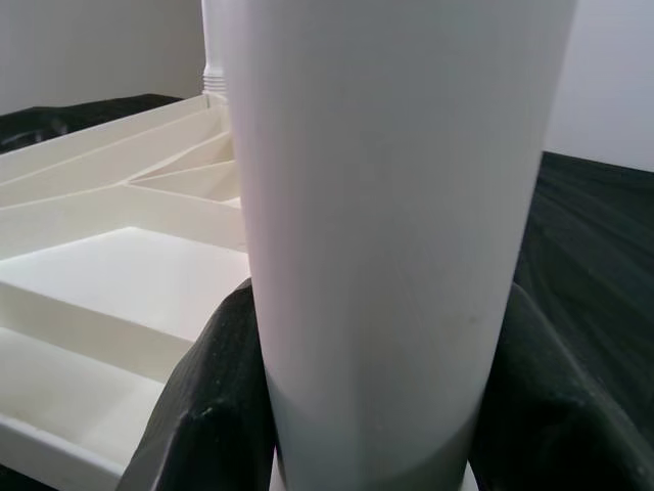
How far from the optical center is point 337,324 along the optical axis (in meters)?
0.053

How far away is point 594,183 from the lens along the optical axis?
37.1cm

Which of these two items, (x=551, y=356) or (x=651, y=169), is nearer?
(x=551, y=356)

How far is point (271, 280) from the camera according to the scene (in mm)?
55

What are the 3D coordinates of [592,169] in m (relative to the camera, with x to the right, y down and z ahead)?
(0.262, -0.072, 0.407)

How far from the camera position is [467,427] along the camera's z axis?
0.061m

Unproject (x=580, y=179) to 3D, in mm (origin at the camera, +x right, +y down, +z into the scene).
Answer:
(234, -57, 380)

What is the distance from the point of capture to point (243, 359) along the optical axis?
0.197ft

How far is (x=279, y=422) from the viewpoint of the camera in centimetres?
6.5

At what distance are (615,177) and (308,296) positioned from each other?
17.40 inches

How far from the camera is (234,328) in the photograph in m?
0.065

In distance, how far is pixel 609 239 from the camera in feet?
0.924

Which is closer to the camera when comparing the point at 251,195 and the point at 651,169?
the point at 251,195

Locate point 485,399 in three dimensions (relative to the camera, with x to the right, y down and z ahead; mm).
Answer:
(23, 23, 61)

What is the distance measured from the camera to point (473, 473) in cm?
6.9

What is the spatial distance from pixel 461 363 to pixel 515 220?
0.020 m

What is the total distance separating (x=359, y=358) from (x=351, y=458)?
0.057 ft

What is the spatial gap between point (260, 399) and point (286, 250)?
24mm
